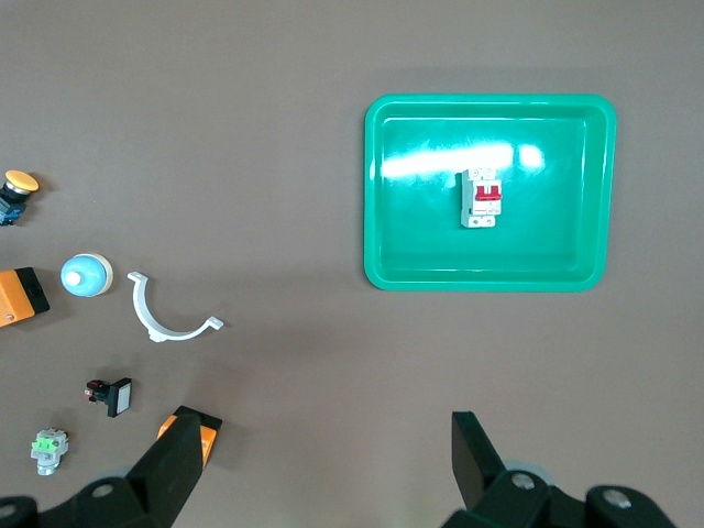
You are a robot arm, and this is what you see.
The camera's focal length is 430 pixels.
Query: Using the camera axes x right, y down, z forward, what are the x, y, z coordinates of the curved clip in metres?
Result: -0.287, 0.102, 0.624
